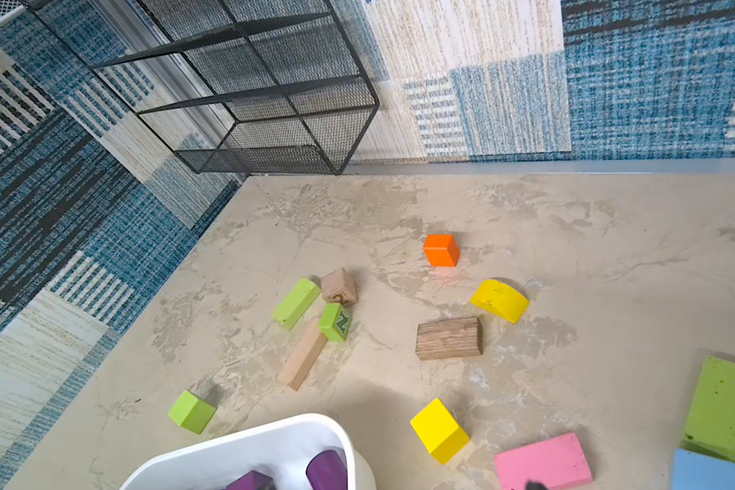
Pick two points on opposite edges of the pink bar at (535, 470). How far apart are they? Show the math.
Actual size: about 6.0 cm
Edges: (499, 481), (584, 456)
Size in the image = sqrt((584 - 499)^2 + (481 - 456)^2) = 89 px
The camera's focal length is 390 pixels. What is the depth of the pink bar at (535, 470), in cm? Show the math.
Depth = focal length * actual size / size in the image = 390 * 6.0 / 89 = 26.3 cm
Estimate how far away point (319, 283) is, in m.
0.508
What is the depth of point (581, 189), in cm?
42.1
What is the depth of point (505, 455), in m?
0.291
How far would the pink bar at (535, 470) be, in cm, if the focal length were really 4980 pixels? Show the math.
Depth = focal length * actual size / size in the image = 4980 * 6.0 / 89 = 335.7 cm
